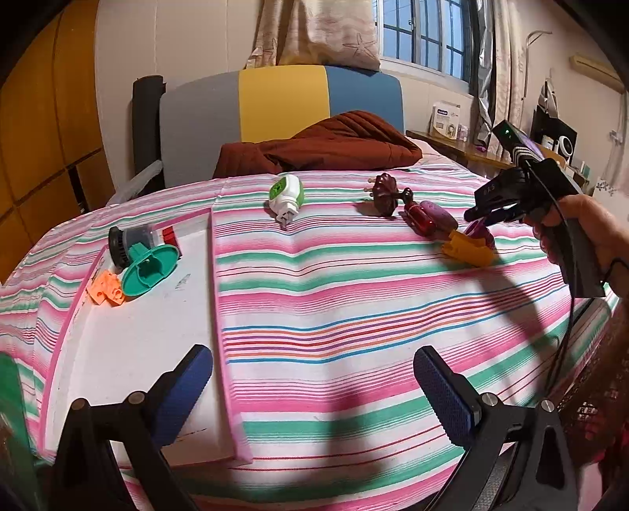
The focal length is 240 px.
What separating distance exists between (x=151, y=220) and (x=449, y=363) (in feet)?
1.533

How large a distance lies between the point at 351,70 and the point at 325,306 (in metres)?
1.112

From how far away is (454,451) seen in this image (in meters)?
0.104

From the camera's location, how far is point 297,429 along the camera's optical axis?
0.414 ft

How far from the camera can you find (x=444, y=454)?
0.343ft

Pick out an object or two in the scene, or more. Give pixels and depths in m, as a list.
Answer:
- brown blanket (322, 145): 0.493 m
- red cylinder (423, 218): 0.300 m
- orange block (107, 290): 0.192 m
- grey cylinder (133, 242): 0.237 m
- yellow block (467, 247): 0.248 m
- white tray (142, 353): 0.159 m

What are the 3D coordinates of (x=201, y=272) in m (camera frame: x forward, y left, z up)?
(0.236, 0.116, 0.003)

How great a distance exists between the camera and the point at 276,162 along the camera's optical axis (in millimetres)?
499

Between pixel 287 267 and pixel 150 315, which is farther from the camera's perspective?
pixel 287 267

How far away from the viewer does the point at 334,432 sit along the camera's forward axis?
0.413 feet

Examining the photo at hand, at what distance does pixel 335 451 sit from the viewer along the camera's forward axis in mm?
116

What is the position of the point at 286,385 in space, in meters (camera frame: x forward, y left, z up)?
(0.150, 0.017, -0.074)

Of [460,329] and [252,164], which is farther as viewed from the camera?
[252,164]

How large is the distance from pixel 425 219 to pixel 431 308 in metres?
0.153

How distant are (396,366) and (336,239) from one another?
0.542 ft

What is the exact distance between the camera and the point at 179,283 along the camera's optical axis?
0.736 ft

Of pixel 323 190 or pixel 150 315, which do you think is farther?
pixel 323 190

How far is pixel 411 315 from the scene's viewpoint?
192mm
